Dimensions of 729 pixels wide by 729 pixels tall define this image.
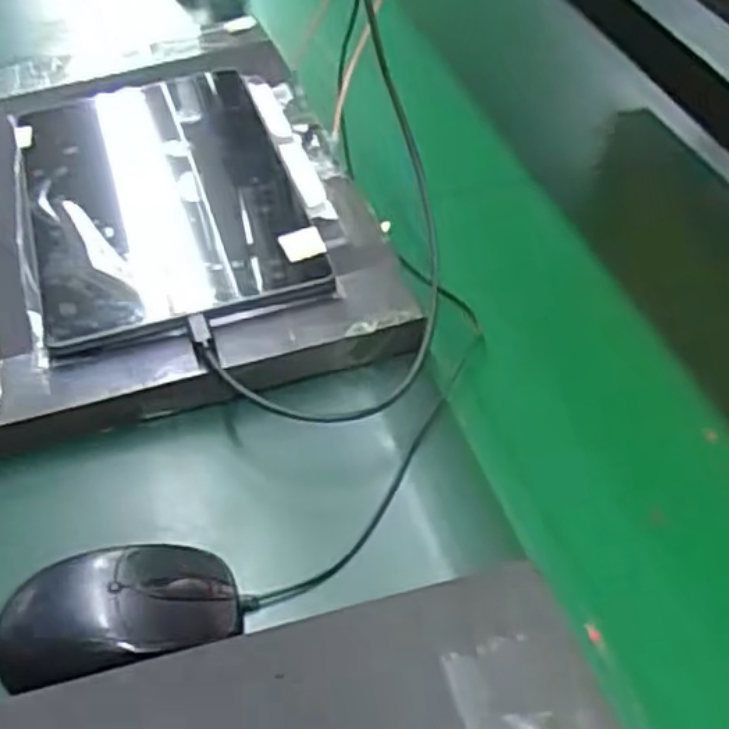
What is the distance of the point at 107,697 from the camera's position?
0.344 meters

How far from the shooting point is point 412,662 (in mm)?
355

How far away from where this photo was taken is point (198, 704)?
1.118 feet

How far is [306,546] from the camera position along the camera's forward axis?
0.426 m

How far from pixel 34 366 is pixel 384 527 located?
0.210 metres

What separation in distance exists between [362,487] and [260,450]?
6.1 cm

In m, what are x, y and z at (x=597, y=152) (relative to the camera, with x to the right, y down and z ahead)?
(0.176, -0.160, 0.702)

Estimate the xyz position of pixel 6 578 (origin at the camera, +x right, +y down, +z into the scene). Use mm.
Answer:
(-174, 104, 411)

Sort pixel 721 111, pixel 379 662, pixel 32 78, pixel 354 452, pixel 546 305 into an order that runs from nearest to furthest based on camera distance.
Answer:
1. pixel 379 662
2. pixel 354 452
3. pixel 546 305
4. pixel 32 78
5. pixel 721 111

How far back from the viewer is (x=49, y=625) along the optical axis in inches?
14.80

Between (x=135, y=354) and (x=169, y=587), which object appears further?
(x=135, y=354)

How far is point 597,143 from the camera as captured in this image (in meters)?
0.699

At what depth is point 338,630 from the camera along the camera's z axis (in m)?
0.366

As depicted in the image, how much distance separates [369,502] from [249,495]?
62mm

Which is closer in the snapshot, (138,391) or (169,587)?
(169,587)

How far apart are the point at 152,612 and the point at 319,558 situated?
0.088m

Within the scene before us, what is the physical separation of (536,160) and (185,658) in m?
0.513

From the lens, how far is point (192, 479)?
1.512 feet

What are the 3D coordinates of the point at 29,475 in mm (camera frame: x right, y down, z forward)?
(-180, 59, 459)

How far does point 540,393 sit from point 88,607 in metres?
0.264

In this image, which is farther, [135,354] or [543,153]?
[543,153]

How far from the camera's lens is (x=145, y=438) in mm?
475

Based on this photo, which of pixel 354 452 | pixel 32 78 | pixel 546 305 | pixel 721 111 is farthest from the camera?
pixel 721 111
